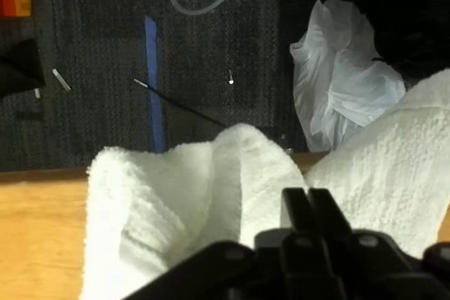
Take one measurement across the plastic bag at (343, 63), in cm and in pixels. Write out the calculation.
Real span ≈ 19.4 cm
Opposite edges: (293, 94), (374, 46)
Span in pixels = √((374 − 293)² + (94 − 46)²) = 94 px
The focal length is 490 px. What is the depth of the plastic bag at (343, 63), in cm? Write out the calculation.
Distance from the camera = focal length × real span / span in pixels = 490 × 19.4 / 94 = 101.1 cm
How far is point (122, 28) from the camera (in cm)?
116.9
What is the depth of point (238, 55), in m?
1.163
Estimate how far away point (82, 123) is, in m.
1.256
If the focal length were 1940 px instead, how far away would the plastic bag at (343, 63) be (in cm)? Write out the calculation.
Distance from the camera = focal length × real span / span in pixels = 1940 × 19.4 / 94 = 400.4 cm
